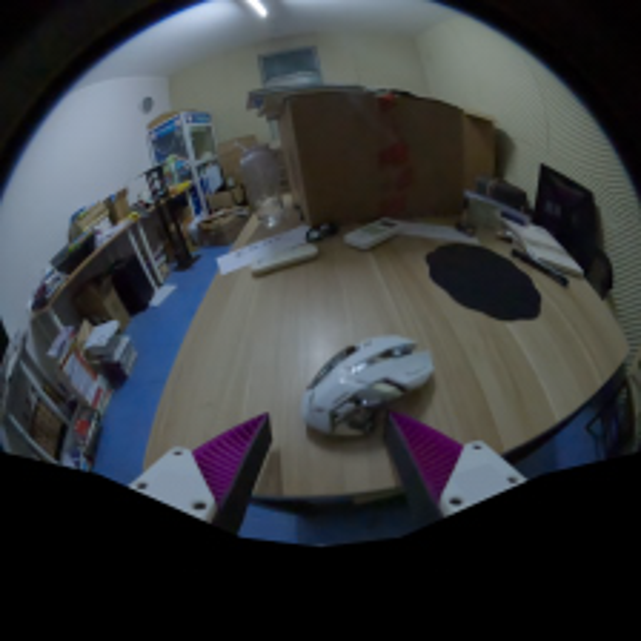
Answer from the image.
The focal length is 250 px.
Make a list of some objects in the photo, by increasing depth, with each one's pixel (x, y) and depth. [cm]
- white computer mouse: [344, 396], 18.6 cm
- black mouse pad: [482, 279], 32.8 cm
- large cardboard box: [350, 155], 42.5 cm
- white remote control: [299, 253], 42.7 cm
- white remote control: [382, 230], 45.1 cm
- white paper sheet: [413, 230], 47.9 cm
- clear plastic bottle: [258, 167], 49.1 cm
- large cardboard box: [230, 153], 253.1 cm
- large cardboard box: [218, 201], 273.0 cm

